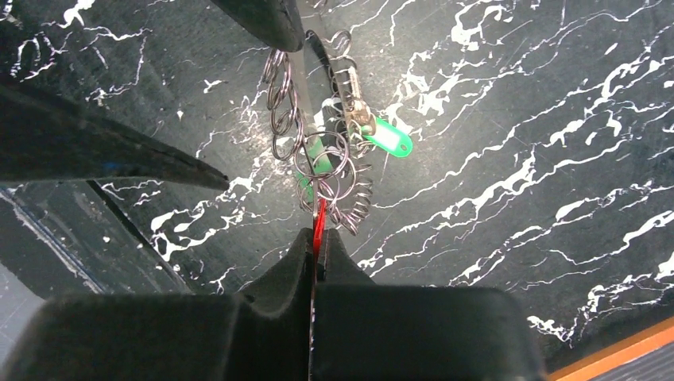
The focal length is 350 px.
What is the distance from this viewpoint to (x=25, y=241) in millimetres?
305

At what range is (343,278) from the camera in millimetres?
89

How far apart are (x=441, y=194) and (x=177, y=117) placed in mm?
227

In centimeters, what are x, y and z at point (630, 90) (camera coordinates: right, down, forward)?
(23.4, -8.3, 27.3)

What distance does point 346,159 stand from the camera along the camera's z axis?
11.03 inches

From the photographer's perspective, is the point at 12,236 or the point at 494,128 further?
the point at 12,236

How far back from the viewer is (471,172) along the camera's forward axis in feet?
0.960

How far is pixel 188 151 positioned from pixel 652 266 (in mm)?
439

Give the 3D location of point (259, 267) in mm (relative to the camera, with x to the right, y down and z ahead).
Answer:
(-72, 69, 319)

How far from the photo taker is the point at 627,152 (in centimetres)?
28.9

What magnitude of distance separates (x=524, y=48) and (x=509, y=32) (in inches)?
0.65

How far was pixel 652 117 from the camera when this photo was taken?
0.919ft

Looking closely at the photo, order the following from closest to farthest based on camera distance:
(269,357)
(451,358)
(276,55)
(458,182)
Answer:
(451,358)
(269,357)
(276,55)
(458,182)

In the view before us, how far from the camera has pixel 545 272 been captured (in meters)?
0.327

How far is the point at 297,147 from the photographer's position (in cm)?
28.2

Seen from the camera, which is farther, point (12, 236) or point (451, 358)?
point (12, 236)

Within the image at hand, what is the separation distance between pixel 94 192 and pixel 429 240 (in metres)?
0.297
